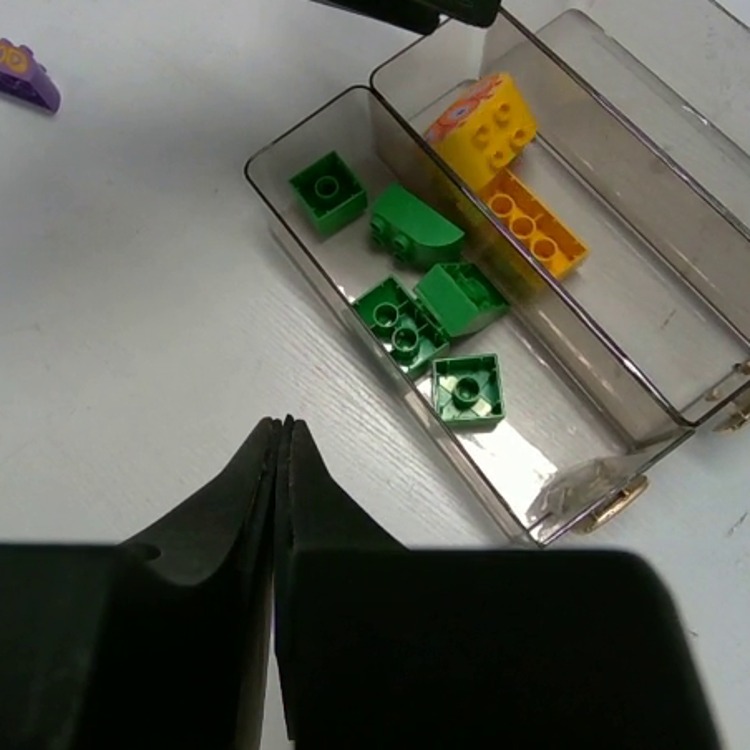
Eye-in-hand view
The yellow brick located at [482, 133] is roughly 51 mm across.
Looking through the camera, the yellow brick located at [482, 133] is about 323 mm away.
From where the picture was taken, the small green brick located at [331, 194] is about 354 mm away.
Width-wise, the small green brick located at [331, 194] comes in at 33 mm.
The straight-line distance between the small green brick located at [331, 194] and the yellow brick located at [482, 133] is 84 mm.
